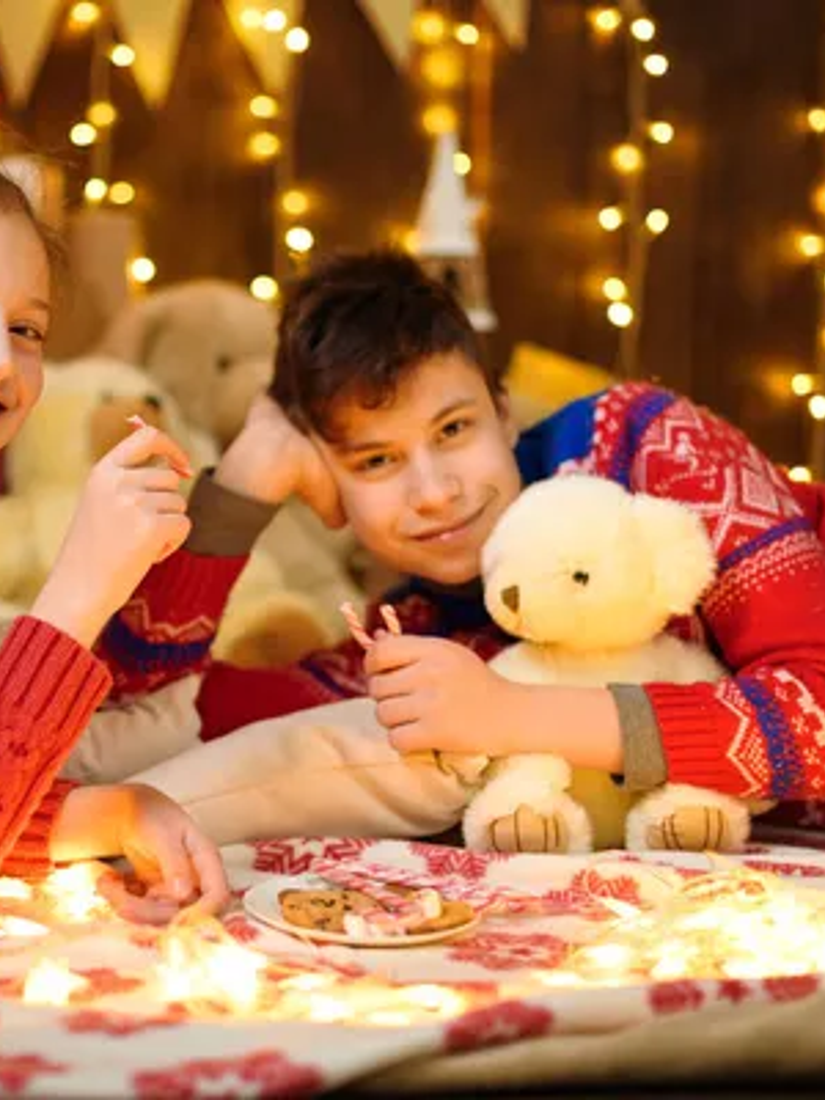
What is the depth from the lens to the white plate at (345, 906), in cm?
133.0
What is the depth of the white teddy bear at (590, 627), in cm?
158.5
